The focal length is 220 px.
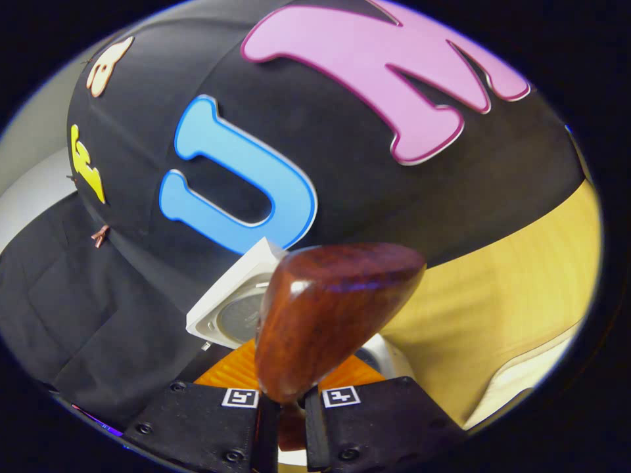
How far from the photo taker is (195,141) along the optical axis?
0.253 m

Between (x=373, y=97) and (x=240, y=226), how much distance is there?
1.062 ft

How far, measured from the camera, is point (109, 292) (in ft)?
1.237

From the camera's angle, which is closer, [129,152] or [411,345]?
[129,152]

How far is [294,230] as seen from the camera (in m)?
0.369

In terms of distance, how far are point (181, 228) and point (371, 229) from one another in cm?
40.4

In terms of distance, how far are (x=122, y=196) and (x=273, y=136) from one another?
0.451 meters

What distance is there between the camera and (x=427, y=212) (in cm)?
31.8

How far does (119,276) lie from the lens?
446 mm

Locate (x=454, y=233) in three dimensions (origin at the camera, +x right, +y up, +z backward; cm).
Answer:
(27.6, 0.9, -35.2)

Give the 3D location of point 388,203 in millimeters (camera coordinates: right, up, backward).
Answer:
(114, 58, -312)

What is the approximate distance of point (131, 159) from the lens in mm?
287

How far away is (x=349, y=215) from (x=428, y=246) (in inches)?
7.68

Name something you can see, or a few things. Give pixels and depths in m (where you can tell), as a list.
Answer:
- cooker lid (227, 315): 0.271 m
- spoon (329, 315)

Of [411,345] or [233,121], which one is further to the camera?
[411,345]

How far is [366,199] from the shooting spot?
0.310 metres

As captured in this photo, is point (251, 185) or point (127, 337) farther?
point (127, 337)

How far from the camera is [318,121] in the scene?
8.92 inches
